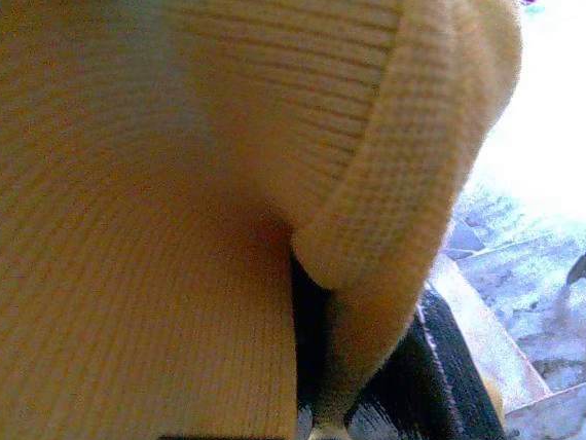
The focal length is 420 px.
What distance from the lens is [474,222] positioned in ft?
3.410

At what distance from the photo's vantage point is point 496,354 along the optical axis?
32.10 inches

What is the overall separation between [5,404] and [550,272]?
42.36 inches

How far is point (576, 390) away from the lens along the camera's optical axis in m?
0.773

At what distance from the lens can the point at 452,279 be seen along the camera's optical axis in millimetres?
930

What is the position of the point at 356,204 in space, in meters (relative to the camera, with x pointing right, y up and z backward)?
(0.009, 0.002, -0.060)

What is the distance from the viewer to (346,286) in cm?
6.2

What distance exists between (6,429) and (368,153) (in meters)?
0.058

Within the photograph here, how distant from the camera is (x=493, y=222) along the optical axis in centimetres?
103.8

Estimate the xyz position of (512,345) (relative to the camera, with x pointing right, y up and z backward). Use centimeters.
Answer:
(42.7, -24.5, -82.6)

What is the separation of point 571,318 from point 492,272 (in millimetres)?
164

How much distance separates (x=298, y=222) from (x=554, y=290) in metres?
1.023

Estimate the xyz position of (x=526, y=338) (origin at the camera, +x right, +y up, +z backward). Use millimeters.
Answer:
(461, -234, -837)

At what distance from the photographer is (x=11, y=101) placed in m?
0.055

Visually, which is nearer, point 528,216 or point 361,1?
point 361,1

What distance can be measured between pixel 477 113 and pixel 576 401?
913 millimetres

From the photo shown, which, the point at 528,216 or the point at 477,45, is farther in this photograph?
the point at 528,216

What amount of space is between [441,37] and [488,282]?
0.974 meters

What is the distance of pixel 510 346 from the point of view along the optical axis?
2.709ft

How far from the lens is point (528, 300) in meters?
0.890
